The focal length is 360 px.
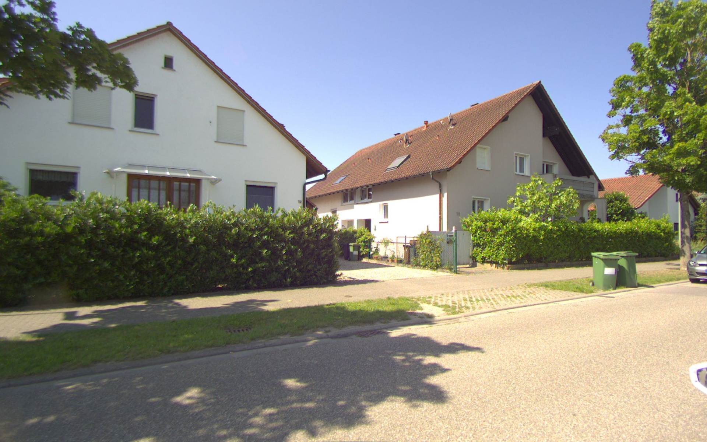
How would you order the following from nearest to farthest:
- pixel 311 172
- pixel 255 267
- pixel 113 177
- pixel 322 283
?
1. pixel 255 267
2. pixel 322 283
3. pixel 113 177
4. pixel 311 172

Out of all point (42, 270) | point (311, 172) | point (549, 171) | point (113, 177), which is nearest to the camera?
point (42, 270)

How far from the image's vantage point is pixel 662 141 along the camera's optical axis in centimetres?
1685

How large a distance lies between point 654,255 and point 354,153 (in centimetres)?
2454

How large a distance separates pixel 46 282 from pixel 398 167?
56.9 feet

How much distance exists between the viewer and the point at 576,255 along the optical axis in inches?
749

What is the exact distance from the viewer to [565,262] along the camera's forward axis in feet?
56.8

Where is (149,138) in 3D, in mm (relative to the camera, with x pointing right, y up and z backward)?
(-7202, 2839, -12619)

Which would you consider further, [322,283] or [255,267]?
[322,283]

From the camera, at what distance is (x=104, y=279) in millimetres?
8000

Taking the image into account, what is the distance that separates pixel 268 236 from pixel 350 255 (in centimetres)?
986

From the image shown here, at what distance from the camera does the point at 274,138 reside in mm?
14942

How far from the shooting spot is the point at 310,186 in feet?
112

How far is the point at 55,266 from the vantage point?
761cm

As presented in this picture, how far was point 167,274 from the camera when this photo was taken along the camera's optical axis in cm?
867

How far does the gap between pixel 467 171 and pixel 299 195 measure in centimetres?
928

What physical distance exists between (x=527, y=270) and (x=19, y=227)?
15285 millimetres

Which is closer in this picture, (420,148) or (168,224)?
(168,224)

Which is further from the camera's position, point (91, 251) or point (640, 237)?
point (640, 237)

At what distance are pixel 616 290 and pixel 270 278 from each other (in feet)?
31.1

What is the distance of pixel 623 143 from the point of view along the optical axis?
614 inches

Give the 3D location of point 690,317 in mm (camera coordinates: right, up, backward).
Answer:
(5937, -1603, -6431)

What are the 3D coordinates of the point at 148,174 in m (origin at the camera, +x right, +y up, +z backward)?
(-7.58, 1.74, -13.22)
